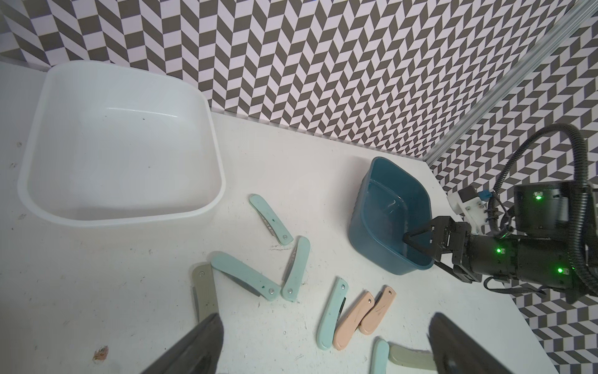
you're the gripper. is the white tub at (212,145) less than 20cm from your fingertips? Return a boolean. false
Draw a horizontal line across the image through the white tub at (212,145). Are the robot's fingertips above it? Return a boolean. false
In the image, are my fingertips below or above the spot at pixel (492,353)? above
